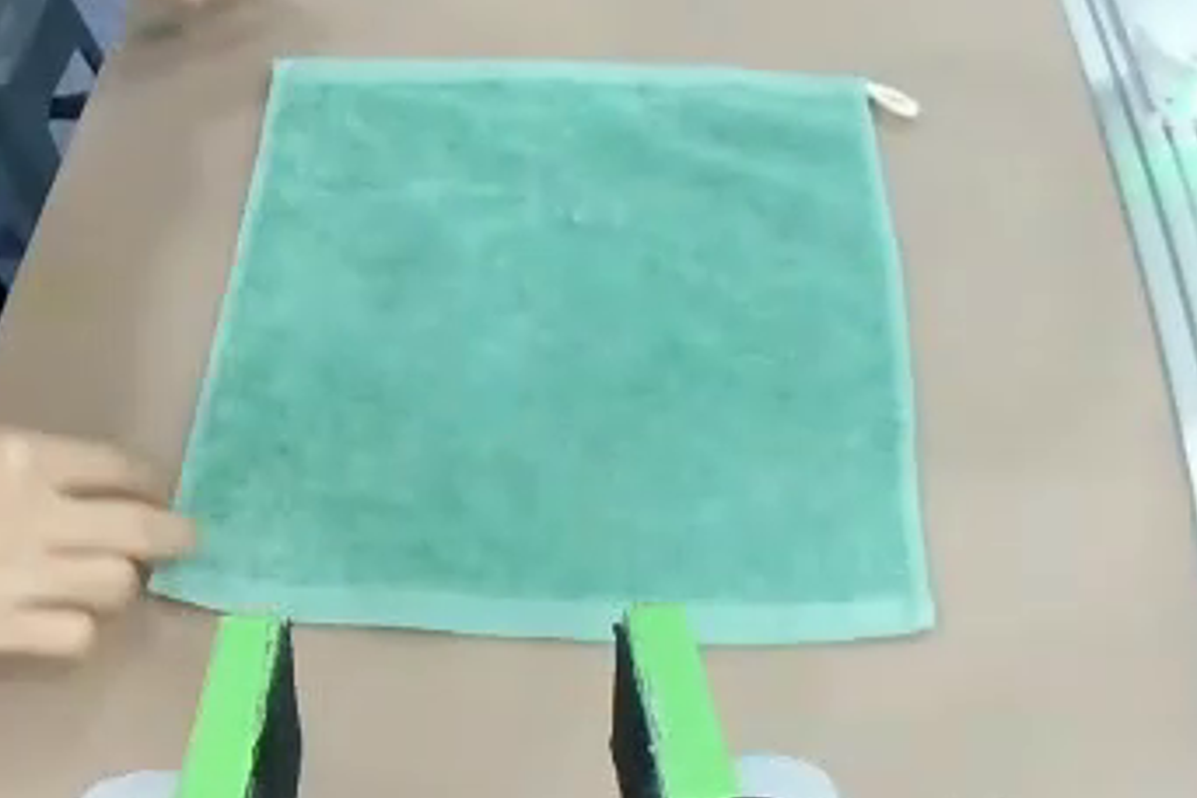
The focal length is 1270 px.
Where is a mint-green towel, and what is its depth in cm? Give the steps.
Position in the image: (558, 355)
Edges: (217, 337), (906, 365)
Size in the image = sqrt((906 - 217)**2 + (365 - 337)**2) = 690 px
Real size ~ 33.7 cm
Distance = focal length * real size / size in the image = 1270 * 33.7 / 690 = 62.0 cm
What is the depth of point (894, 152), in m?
0.67
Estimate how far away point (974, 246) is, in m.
0.62
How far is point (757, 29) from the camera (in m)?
0.73
